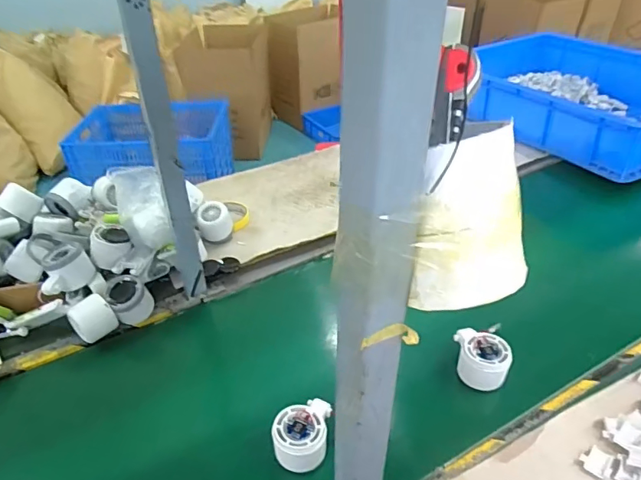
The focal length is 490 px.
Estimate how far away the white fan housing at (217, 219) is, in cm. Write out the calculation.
Opposite edges: (214, 200), (214, 243)
True span: about 7.5 cm
Span in the image = 243 - 200 = 43 px
Depth = focal length * true span / span in the image = 490 * 7.5 / 43 = 85.5 cm
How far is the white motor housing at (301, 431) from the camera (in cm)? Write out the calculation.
Opposite edges: (308, 400), (308, 472)
True span: about 8.2 cm
Span in the image = 472 - 400 = 72 px
Depth = focal length * true span / span in the image = 490 * 8.2 / 72 = 55.8 cm
